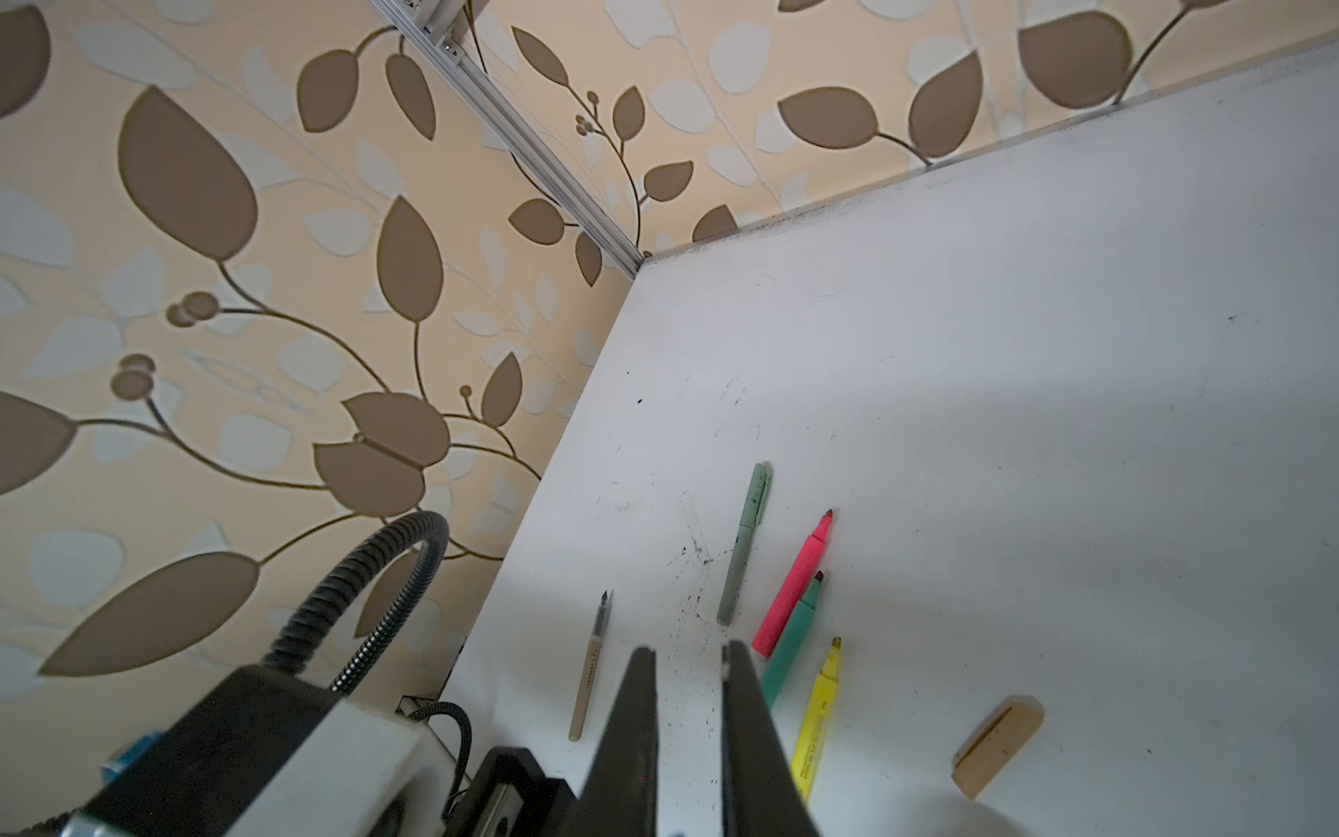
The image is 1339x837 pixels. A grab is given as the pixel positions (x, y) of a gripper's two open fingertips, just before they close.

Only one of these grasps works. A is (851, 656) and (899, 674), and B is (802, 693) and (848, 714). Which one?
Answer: B

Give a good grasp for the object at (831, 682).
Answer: [[801, 691], [848, 716]]

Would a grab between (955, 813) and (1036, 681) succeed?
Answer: Yes

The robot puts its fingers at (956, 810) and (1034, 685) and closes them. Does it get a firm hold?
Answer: Yes

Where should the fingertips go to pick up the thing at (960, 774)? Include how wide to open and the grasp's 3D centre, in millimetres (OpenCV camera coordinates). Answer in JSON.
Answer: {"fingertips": [[948, 810], [1048, 686]], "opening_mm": 84, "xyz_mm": [172, 177, 260]}

